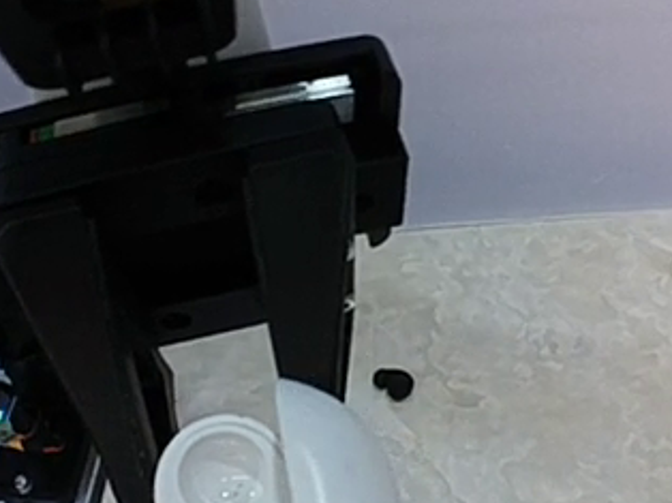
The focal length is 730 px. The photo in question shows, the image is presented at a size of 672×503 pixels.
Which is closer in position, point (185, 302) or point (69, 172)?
point (69, 172)

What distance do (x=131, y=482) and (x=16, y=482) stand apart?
383mm

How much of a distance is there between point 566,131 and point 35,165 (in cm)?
52.9

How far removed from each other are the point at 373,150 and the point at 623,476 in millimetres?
327

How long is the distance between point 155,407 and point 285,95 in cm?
7.4

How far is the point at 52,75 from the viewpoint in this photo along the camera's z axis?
0.340 feet

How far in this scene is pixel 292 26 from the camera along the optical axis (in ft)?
1.80

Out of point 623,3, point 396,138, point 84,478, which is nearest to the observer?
point 396,138

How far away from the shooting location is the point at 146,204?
139 millimetres

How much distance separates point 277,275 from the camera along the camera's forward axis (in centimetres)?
12.5

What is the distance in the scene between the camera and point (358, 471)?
3.89 inches

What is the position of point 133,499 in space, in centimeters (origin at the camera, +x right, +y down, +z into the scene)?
(-3.5, 4.2, 11.7)

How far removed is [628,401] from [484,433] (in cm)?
9.7

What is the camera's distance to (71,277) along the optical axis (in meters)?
0.12

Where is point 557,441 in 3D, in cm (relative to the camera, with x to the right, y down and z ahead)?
(13.5, 11.8, 42.5)

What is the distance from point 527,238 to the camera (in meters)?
0.57

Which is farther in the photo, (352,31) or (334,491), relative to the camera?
(352,31)

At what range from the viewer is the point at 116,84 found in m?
0.14

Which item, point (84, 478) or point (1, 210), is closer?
point (1, 210)

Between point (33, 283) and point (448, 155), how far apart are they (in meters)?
0.52

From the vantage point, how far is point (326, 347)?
0.12m

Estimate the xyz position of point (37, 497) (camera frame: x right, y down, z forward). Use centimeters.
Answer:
(-19.6, 15.8, 43.2)

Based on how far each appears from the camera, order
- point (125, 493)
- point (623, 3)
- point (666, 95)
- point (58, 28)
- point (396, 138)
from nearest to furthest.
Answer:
1. point (58, 28)
2. point (125, 493)
3. point (396, 138)
4. point (623, 3)
5. point (666, 95)
